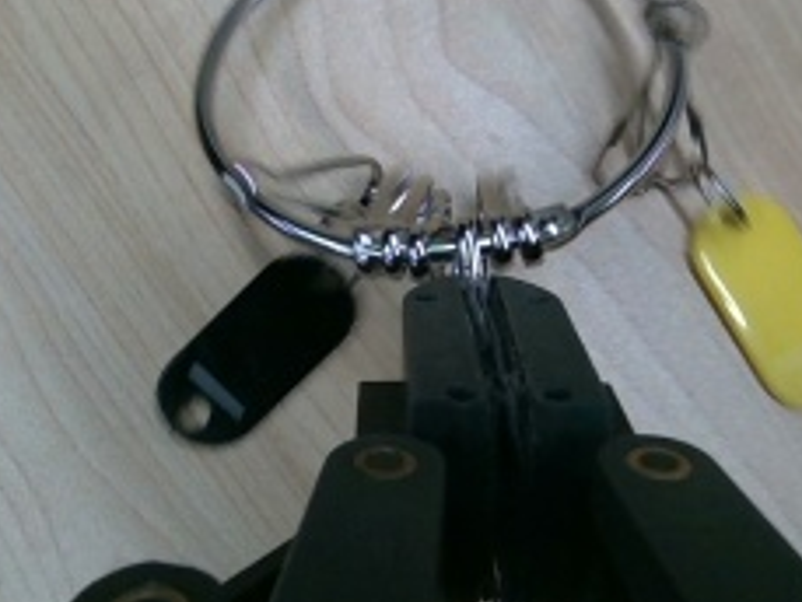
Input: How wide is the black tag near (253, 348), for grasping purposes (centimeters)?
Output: 2.2
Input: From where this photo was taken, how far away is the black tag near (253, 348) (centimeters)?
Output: 15.7
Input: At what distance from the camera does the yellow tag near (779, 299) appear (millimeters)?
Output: 155
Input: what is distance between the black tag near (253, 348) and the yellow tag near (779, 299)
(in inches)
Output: 4.3
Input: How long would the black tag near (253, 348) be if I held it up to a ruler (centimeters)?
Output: 4.7
